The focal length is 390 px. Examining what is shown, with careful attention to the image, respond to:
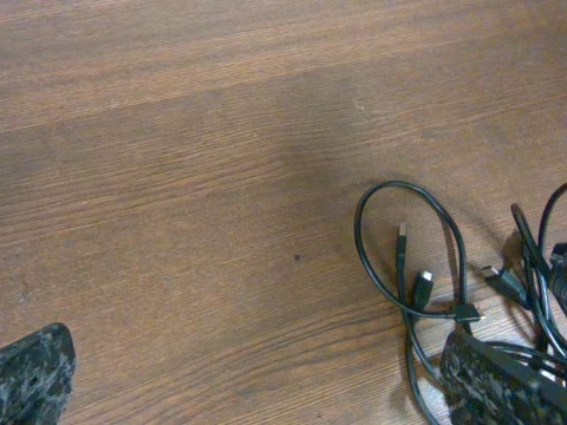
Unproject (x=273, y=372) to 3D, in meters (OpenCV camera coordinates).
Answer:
(-0.008, 0.128, 0.305)

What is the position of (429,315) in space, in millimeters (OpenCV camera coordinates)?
(124, 88, 331)

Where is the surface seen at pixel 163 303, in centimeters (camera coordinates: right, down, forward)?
(-9.7, 7.4, 30.6)

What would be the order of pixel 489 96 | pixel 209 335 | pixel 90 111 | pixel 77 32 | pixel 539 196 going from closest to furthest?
pixel 209 335 < pixel 90 111 < pixel 77 32 < pixel 539 196 < pixel 489 96

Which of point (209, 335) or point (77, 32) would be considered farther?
point (77, 32)

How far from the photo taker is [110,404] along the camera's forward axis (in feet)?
0.912

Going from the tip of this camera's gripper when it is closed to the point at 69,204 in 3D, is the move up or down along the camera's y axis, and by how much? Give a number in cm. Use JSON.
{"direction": "up", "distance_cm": 4.0}

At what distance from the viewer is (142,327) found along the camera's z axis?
298mm

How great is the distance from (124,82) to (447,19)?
37.1 centimetres

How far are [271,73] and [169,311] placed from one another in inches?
9.86

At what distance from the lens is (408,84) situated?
0.417 m

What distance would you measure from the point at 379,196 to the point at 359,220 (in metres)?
0.034

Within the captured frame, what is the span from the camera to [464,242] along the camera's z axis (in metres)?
0.369

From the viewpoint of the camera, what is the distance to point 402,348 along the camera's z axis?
0.328 metres

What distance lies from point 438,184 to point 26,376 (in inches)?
14.84

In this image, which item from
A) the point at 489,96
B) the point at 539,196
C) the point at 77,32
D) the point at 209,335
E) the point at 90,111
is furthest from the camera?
the point at 489,96

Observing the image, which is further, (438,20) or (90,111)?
(438,20)

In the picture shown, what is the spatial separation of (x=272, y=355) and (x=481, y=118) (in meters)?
0.328

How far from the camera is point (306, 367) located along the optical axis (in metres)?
0.310

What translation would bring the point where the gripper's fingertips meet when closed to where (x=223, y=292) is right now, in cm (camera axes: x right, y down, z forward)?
(-4.4, 3.2, 22.2)

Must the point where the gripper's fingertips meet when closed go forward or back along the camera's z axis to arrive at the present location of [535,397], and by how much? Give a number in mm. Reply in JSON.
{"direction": "back", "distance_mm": 27}

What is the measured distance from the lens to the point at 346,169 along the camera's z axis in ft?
1.222

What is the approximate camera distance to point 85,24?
373 mm

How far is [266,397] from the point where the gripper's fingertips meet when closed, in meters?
0.231

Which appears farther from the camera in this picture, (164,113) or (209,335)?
(164,113)

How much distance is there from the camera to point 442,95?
420 mm

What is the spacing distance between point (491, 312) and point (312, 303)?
0.543 feet
